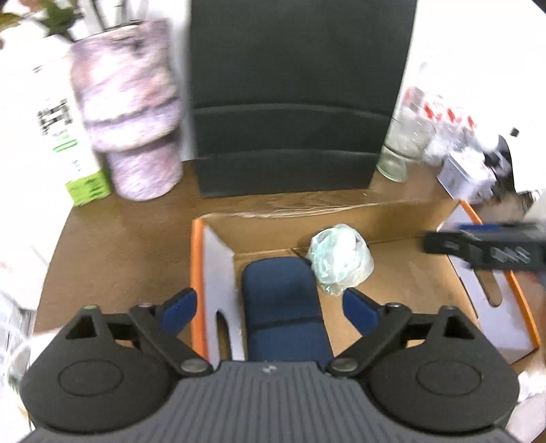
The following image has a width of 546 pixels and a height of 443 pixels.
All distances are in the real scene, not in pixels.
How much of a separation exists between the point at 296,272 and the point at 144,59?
0.868 ft

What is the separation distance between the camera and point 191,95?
0.797 feet

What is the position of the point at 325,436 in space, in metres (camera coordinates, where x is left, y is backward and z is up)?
(-0.010, -0.034, -0.039)

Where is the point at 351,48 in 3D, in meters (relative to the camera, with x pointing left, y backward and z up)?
(-0.087, -0.225, 0.191)

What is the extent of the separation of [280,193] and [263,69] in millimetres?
171

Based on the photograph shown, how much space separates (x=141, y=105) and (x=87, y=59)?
0.281ft

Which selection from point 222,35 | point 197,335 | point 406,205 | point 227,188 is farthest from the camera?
point 227,188

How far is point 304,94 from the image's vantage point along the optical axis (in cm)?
26.5

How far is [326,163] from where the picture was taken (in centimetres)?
33.5

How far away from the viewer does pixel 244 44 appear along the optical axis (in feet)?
0.70

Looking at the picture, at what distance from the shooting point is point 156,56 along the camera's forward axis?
20.7 centimetres

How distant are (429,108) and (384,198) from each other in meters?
0.19

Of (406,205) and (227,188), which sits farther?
(227,188)

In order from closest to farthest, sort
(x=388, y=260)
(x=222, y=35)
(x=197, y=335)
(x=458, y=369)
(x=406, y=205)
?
(x=458, y=369), (x=197, y=335), (x=222, y=35), (x=406, y=205), (x=388, y=260)

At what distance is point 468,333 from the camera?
62 mm

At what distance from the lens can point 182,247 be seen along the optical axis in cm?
28.4

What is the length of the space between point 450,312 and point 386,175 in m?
0.36

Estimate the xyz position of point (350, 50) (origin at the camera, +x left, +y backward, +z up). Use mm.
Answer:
(-85, -227, 189)

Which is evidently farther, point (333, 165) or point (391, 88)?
point (333, 165)

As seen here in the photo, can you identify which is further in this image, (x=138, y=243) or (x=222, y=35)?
(x=138, y=243)

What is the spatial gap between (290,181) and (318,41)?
18.9 cm

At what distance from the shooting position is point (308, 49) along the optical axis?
0.23 meters

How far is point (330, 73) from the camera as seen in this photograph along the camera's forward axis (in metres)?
0.25
